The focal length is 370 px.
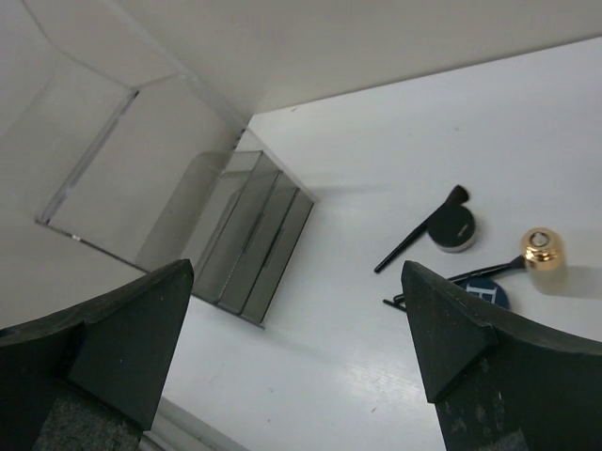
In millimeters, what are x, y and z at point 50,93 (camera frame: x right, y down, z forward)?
(-503, -252, 708)

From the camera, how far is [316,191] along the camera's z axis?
2.339 ft

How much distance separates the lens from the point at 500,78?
606 millimetres

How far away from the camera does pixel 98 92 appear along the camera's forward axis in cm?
77.4

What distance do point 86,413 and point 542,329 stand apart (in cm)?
10.3

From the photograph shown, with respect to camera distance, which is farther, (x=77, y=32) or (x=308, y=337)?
(x=77, y=32)

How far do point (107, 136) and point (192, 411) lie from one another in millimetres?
458

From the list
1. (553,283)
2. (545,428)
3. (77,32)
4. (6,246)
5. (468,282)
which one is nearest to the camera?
(545,428)

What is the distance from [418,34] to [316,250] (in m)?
0.416

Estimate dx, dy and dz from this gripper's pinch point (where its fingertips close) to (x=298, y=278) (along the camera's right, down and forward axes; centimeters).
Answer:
(-1.2, 7.4, 47.4)

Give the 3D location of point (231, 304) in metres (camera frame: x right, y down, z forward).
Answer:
(-0.117, 0.124, 0.559)

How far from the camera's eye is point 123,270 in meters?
0.814

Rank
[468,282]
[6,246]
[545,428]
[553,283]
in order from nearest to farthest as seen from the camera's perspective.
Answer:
[545,428] → [553,283] → [468,282] → [6,246]

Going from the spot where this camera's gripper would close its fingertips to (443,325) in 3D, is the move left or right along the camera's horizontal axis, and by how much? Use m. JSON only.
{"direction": "right", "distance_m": 0.044}

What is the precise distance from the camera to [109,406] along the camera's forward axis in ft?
0.297

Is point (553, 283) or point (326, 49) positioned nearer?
point (553, 283)

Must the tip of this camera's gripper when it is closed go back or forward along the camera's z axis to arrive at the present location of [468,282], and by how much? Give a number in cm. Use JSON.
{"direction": "forward", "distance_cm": 29.2}

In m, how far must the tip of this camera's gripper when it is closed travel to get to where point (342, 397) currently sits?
0.392

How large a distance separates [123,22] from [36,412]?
3.153ft

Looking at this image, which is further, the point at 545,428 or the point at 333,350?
the point at 333,350

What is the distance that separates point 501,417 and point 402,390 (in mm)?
410

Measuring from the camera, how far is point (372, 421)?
1.451 ft

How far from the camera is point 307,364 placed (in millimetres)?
533

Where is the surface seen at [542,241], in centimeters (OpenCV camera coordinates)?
(22.2, 1.8, 34.8)

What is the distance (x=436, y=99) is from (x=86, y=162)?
1.926 feet

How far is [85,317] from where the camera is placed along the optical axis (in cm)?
8.7

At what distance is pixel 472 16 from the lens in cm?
57.9
